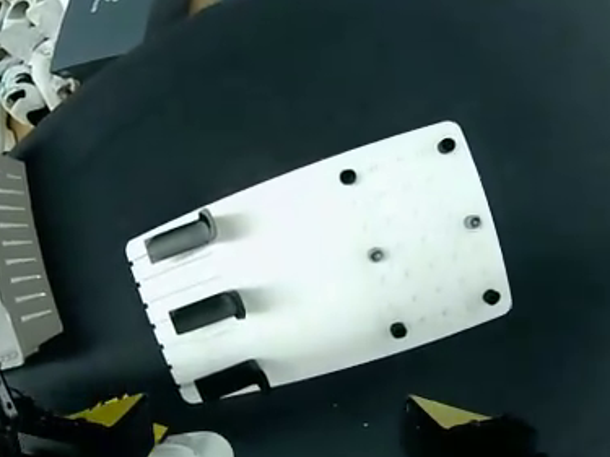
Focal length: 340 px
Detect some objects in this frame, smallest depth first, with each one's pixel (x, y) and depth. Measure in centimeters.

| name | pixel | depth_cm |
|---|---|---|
| white plastic board | [391, 246] | 24.4 |
| white shoe | [20, 98] | 48.9 |
| white shoe | [52, 88] | 51.2 |

